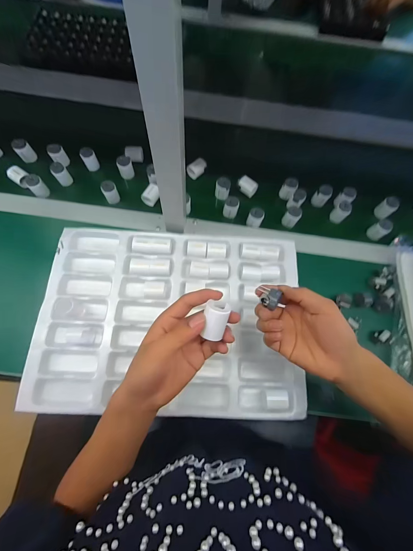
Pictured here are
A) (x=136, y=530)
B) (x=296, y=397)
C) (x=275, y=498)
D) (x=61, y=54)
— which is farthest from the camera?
(x=61, y=54)

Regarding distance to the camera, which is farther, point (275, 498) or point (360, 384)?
point (360, 384)

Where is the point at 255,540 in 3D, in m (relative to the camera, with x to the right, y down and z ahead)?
(0.041, 0.226, 0.208)

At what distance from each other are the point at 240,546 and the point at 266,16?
1.133 m

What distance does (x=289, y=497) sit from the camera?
26.1cm

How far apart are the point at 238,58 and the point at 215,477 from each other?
1112 mm

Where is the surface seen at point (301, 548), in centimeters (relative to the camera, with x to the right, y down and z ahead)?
(7.9, 22.6, 20.3)

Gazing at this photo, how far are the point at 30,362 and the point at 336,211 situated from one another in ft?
2.122

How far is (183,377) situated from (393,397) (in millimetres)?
248

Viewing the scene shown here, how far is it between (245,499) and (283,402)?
15.6cm

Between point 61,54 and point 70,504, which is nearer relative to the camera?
point 70,504

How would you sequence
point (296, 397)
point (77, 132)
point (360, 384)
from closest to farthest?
point (360, 384) < point (296, 397) < point (77, 132)

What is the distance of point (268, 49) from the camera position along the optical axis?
2.672ft

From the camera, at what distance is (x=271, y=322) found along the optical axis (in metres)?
0.303

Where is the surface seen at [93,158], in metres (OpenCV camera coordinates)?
(-0.248, -0.255, 0.534)

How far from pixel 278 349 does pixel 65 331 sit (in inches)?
14.12

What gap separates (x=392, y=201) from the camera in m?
0.520

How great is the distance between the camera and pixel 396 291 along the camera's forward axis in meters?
0.477

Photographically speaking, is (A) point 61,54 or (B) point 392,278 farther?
(A) point 61,54

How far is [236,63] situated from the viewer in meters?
0.835

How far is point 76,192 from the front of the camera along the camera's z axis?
62.2 centimetres

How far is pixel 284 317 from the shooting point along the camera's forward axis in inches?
13.18

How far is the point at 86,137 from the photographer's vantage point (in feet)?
2.548
